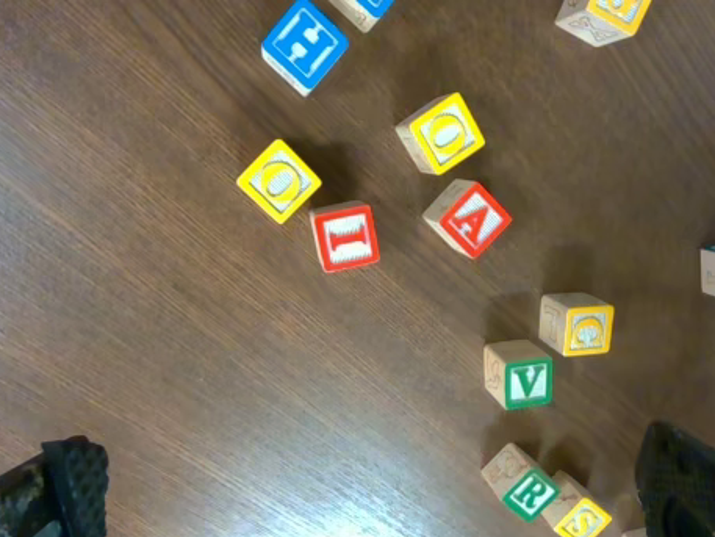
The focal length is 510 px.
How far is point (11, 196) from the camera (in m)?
0.258
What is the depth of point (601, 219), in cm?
31.5
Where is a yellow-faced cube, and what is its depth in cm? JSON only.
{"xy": [280, 182], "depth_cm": 24.9}
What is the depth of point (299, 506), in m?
0.330
